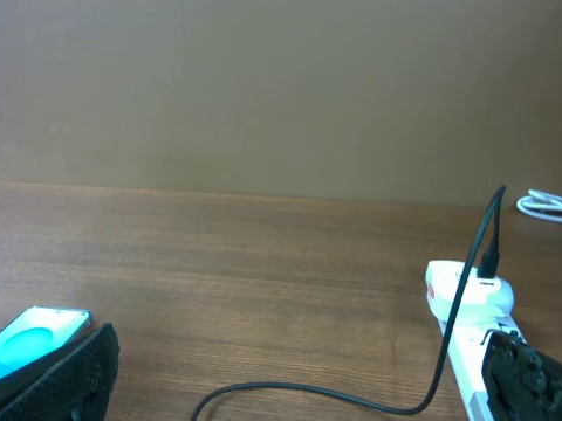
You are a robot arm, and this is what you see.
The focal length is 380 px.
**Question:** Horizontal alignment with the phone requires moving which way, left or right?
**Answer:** For the phone, it's left.

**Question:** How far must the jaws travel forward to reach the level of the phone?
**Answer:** About 0.192 m, forward only.

